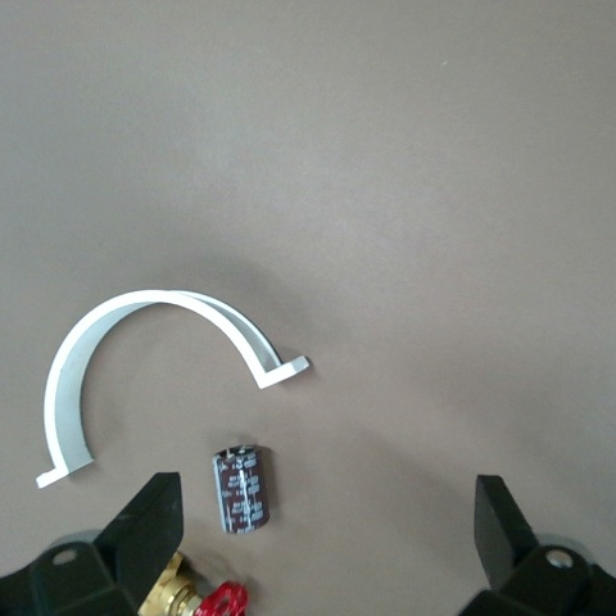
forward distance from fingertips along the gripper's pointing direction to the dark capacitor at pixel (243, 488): 0.132 m.
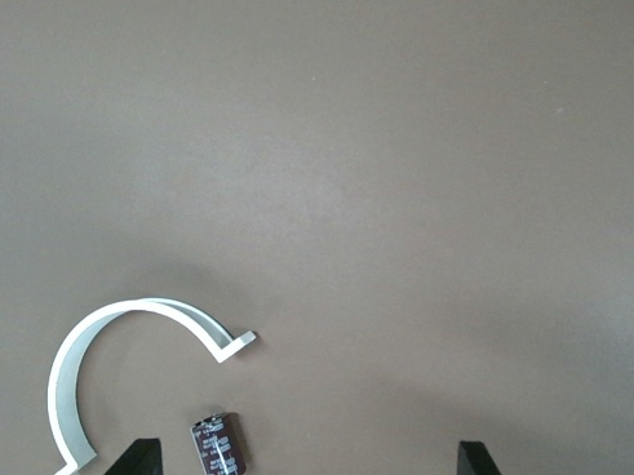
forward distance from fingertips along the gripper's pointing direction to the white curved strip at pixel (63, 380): 0.232 m.
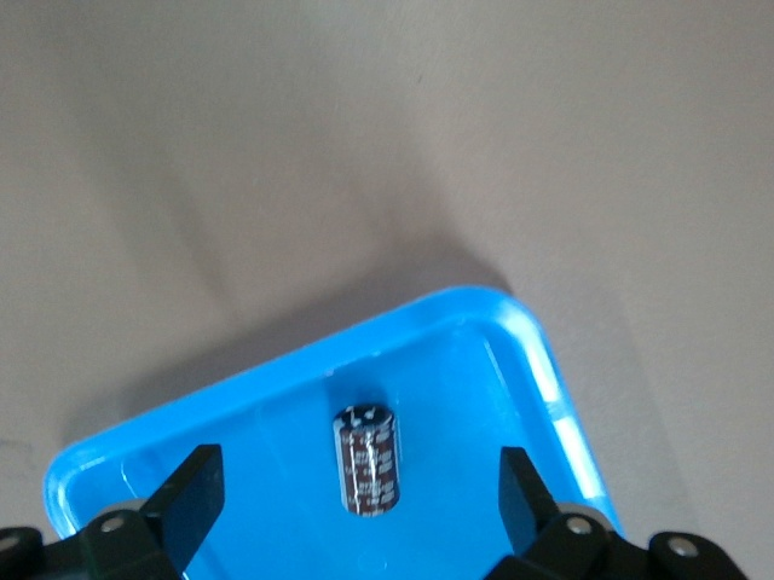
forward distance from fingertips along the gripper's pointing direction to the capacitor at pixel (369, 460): 0.053 m.
